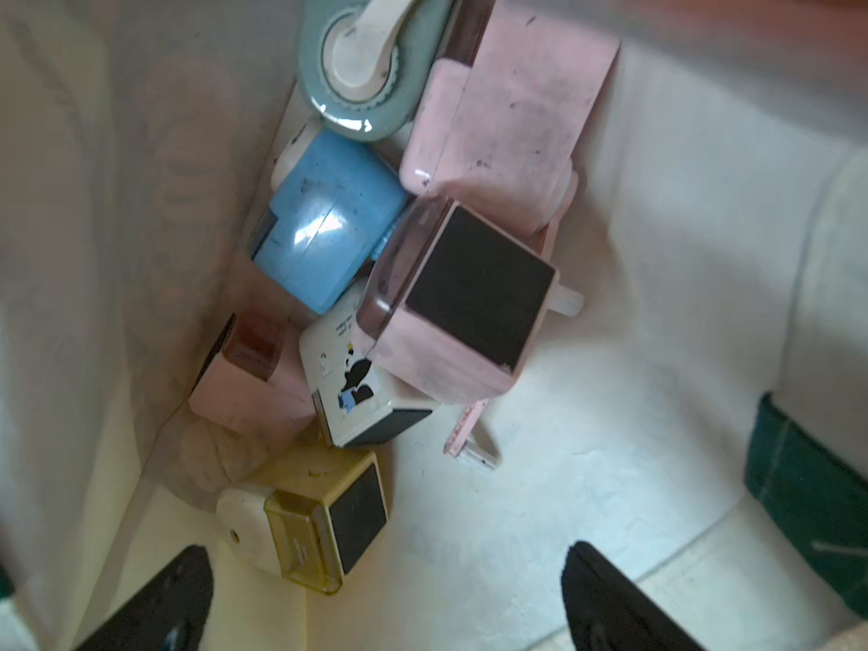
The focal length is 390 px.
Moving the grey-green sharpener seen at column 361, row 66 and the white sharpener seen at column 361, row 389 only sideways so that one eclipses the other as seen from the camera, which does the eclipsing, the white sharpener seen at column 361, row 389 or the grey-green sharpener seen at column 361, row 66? The grey-green sharpener.
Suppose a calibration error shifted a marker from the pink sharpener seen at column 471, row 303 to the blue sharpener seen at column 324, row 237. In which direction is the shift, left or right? Left.
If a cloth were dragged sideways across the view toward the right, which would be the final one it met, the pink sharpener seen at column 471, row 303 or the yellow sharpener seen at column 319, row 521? The pink sharpener.
